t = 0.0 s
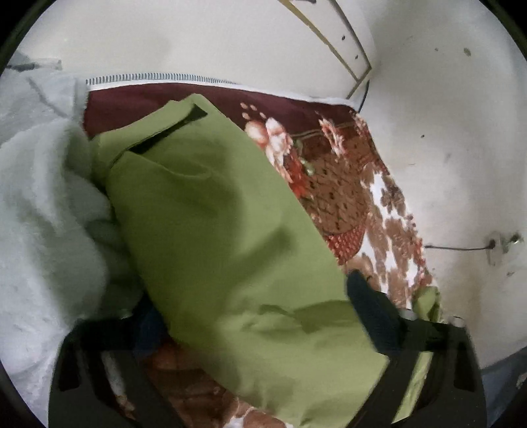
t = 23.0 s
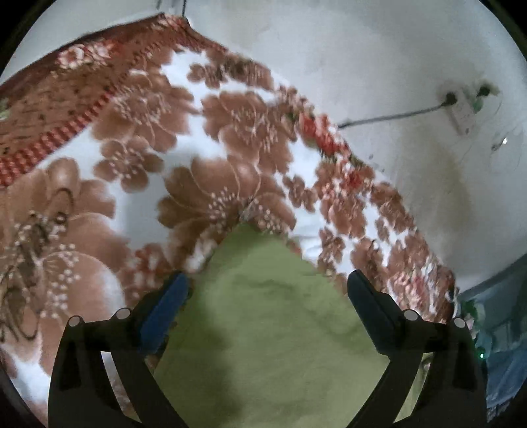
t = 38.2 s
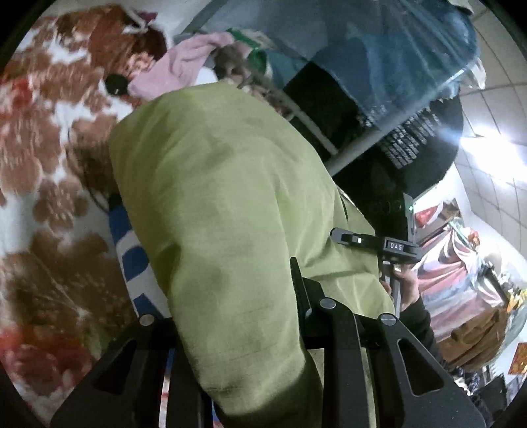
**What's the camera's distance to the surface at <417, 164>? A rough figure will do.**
Close to 550 millimetres.

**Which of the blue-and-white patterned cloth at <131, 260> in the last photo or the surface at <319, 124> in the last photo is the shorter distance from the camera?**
the blue-and-white patterned cloth at <131, 260> in the last photo

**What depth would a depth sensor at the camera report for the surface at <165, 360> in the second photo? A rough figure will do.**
The camera is 127 millimetres from the surface at <165, 360> in the second photo.

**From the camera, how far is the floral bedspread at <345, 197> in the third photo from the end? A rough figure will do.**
Close to 393 millimetres.

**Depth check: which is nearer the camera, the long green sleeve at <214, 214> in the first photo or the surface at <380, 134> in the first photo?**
the long green sleeve at <214, 214> in the first photo

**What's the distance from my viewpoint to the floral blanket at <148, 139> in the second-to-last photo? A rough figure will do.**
Close to 217 millimetres.

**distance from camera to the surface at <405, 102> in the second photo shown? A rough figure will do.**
398 millimetres.

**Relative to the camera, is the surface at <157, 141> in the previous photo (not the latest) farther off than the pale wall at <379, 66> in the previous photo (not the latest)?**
No

